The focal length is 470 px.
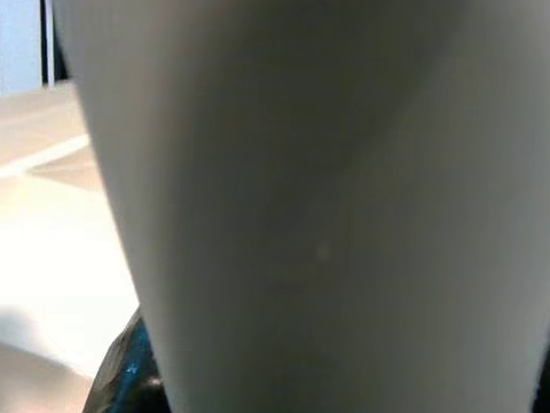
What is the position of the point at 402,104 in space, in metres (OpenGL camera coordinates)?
(0.011, 0.008, -0.038)

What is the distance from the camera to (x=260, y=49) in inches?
1.46

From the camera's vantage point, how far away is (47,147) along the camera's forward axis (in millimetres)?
343

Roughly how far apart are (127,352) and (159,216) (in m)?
0.025

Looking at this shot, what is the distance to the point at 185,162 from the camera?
0.044 m

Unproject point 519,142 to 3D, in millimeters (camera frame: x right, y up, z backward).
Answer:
(23, 6, -42)

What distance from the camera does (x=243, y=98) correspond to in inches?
1.53

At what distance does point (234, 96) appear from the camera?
0.128 feet

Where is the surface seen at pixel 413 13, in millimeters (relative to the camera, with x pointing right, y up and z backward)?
(11, 15, -36)

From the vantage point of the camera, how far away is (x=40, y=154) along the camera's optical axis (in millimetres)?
332

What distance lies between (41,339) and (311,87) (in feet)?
0.623

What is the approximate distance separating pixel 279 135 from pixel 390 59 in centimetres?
1.1

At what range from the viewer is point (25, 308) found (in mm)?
202

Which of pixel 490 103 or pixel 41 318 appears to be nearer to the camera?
pixel 490 103

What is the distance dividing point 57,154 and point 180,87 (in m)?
0.336

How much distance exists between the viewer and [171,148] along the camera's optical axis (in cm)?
4.4

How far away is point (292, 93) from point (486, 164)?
0.019 m

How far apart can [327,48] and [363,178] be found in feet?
0.038

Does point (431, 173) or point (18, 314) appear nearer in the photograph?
point (431, 173)

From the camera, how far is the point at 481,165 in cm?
4.2
